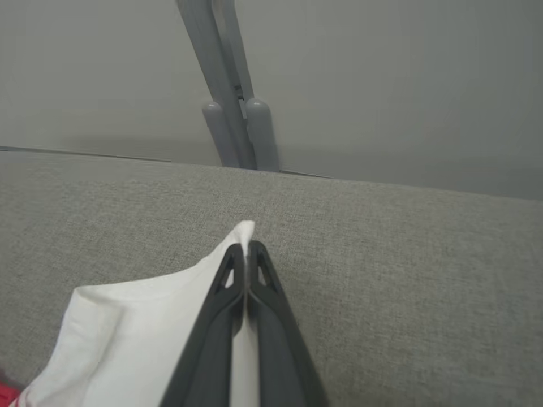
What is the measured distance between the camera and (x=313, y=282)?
0.14 m

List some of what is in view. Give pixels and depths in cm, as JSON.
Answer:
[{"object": "white sleeve", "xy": [136, 328], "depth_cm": 13.7}]

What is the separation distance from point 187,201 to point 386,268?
13.2cm

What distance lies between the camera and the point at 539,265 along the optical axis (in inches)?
5.36

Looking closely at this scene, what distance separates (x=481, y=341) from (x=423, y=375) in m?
0.03

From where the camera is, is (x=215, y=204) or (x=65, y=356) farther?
(x=215, y=204)

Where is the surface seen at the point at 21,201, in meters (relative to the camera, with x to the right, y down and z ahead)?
(-0.227, -0.003, 0.229)

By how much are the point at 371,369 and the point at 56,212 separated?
0.25 meters

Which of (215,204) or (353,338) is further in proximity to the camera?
(215,204)

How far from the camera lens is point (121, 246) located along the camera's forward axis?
17.5 centimetres

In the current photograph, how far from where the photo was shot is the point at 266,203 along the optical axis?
0.18m

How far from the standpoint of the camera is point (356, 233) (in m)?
0.16

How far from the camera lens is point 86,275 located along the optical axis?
0.536ft

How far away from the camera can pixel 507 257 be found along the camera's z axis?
0.14 m

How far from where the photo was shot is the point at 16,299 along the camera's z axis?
0.16 metres

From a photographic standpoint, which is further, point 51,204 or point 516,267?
point 51,204

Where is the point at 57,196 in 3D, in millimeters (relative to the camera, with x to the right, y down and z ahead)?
(-186, -7, 225)

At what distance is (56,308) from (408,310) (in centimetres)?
19.4
